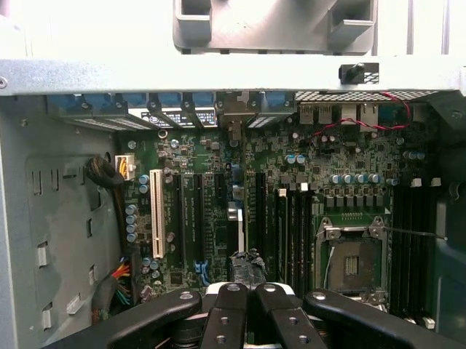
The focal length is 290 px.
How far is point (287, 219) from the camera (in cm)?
29.3
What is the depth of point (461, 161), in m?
0.27
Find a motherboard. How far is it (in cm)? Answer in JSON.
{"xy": [296, 193], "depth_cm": 28.9}
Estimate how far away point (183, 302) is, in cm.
9.4
